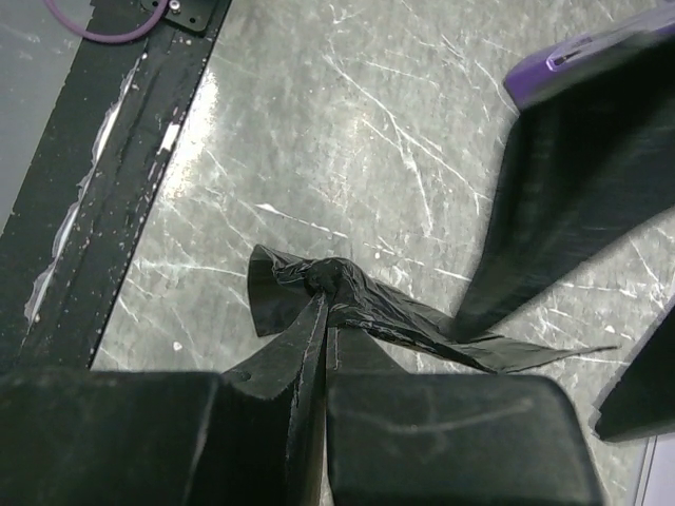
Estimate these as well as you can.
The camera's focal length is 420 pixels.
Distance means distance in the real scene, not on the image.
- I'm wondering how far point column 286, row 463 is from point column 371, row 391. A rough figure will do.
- Approximately 4 cm.
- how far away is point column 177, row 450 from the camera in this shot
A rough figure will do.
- It's 3 cm away.
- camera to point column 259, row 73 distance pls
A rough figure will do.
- Around 47 cm.
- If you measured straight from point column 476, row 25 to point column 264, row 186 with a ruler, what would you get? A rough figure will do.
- Approximately 36 cm.
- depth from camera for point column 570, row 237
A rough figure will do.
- It's roughly 10 cm from the lens.
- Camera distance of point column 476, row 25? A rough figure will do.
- I'd estimate 55 cm.
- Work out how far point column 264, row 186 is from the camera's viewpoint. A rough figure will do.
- Point column 264, row 186 sits about 47 cm away.
